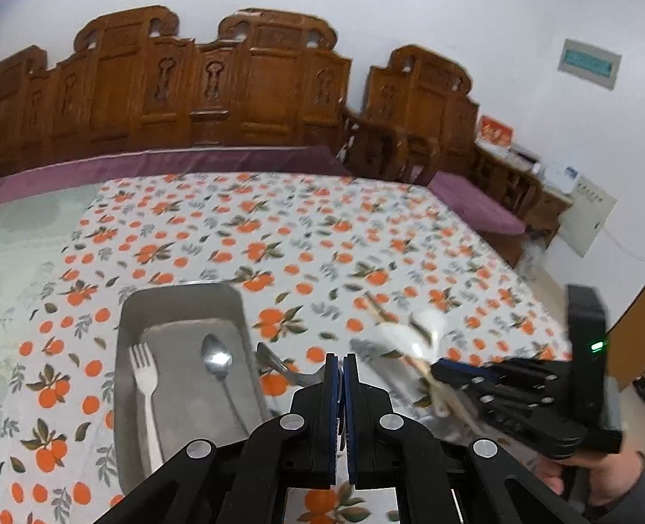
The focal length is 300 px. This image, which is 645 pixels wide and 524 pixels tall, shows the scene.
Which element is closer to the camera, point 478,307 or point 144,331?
point 144,331

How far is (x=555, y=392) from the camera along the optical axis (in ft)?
0.531

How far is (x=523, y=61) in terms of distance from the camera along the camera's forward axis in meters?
1.275

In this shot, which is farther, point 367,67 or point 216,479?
point 367,67

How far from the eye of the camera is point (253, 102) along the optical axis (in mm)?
1129

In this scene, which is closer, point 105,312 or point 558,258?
point 105,312

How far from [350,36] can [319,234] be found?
3.928 ft

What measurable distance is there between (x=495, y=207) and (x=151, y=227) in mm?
1303

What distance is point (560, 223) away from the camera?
1435 mm

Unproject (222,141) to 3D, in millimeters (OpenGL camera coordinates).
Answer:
(-430, 516, -1154)

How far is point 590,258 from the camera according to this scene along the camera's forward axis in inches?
48.58

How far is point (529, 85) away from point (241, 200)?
202.8 cm

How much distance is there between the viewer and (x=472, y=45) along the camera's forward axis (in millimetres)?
1208

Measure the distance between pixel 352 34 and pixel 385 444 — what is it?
1.536 meters

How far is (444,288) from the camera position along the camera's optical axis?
0.448 m

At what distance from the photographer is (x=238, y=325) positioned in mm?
307

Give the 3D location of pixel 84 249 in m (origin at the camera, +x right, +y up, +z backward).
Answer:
(-0.373, 0.029, -0.359)

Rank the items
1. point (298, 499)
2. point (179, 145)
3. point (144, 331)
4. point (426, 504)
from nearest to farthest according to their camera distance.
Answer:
point (426, 504)
point (298, 499)
point (144, 331)
point (179, 145)

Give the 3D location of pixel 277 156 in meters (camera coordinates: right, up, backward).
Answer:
(-0.177, 0.416, -1.118)

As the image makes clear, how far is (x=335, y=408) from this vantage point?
0.084 meters

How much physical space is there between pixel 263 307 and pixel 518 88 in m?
2.053

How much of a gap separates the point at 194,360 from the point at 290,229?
0.925 feet

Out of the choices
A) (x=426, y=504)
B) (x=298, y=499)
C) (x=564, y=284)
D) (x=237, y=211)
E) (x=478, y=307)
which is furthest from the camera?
(x=564, y=284)
